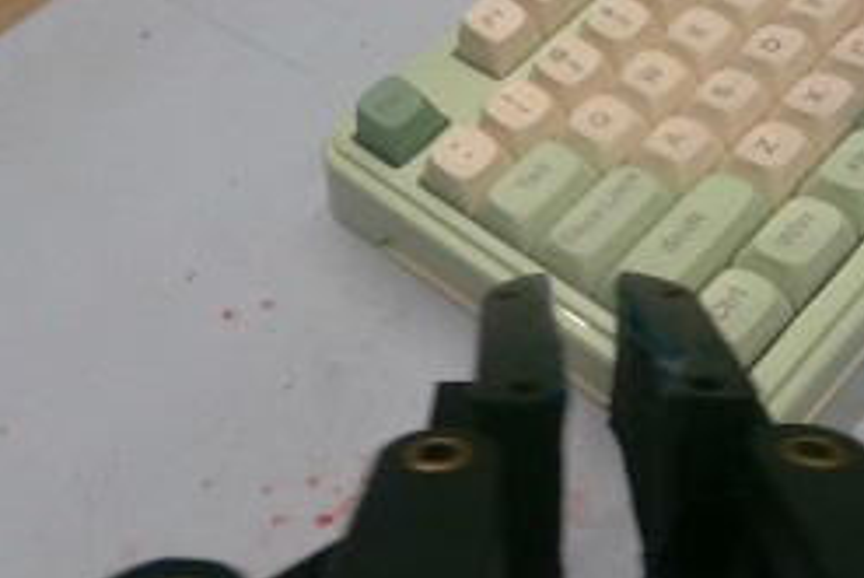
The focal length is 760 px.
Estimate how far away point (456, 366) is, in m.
0.195
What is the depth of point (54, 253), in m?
0.250
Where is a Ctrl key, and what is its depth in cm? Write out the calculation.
Pixel: (746, 303)
Endpoints: (714, 279), (771, 336)
Span in pixels = sqrt((771 - 714)**2 + (336 - 279)**2) = 81 px
Actual span ~ 1.6 cm
Distance from the camera = focal length * actual span / span in pixels = 760 * 1.6 / 81 = 15.0 cm
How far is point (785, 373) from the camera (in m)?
0.151
